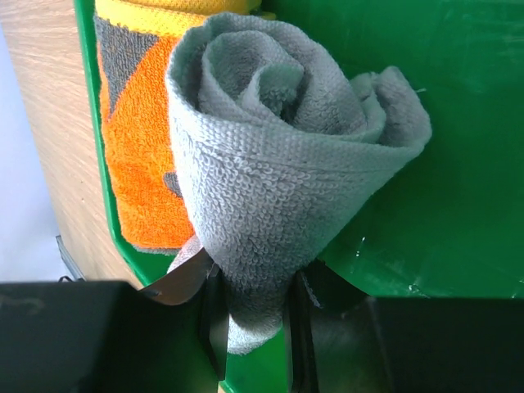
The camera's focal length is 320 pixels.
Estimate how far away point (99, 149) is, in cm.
19.1
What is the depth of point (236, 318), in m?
0.116
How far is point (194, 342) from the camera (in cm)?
6.1
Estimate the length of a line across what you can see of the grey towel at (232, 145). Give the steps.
Actual size ≈ 5.7 cm
Edges: (168, 94), (338, 230)
Apparent size = √((338 − 168)² + (230 − 94)²) = 218 px
